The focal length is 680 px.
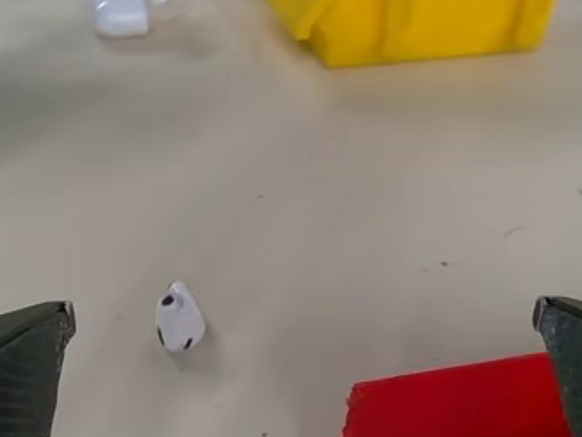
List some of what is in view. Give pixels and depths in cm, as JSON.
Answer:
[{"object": "loose earbud", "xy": [180, 318], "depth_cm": 22.6}]

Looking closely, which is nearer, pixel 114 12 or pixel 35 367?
pixel 35 367

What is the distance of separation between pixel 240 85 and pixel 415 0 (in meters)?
0.11

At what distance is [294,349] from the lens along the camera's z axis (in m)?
0.23

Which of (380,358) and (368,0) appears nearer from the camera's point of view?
(380,358)

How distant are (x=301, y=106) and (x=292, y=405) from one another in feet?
0.66

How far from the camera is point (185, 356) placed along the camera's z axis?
0.732ft

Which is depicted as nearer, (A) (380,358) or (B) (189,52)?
(A) (380,358)

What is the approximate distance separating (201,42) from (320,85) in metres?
0.09

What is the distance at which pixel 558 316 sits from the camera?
98mm

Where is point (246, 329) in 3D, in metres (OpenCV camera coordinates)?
(-0.016, 0.038, 0.234)

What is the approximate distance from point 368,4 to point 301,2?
38 millimetres

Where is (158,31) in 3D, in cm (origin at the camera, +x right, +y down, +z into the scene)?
(-8.6, -11.9, 44.2)

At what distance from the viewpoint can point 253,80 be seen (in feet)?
1.30

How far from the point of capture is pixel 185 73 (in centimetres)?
39.8

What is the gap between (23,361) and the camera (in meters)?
0.08

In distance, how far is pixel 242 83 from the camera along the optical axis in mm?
391

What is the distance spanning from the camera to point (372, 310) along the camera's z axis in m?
0.24
